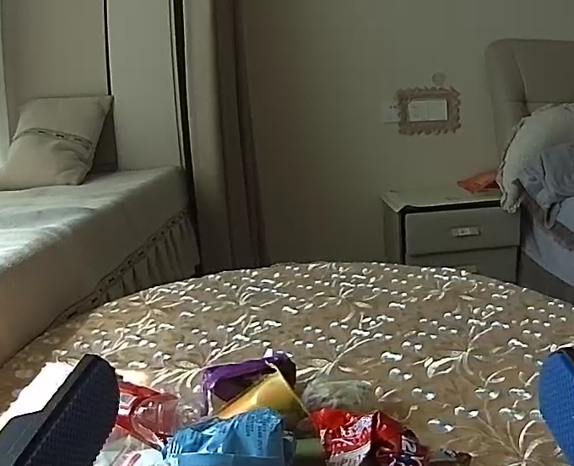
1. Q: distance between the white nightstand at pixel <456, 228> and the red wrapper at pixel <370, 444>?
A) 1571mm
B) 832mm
A) 1571mm
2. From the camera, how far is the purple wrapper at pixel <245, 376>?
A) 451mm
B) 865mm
A) 451mm
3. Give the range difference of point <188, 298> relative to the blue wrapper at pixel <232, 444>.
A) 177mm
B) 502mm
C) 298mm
B) 502mm
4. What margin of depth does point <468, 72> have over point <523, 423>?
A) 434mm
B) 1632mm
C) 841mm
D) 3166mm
B) 1632mm
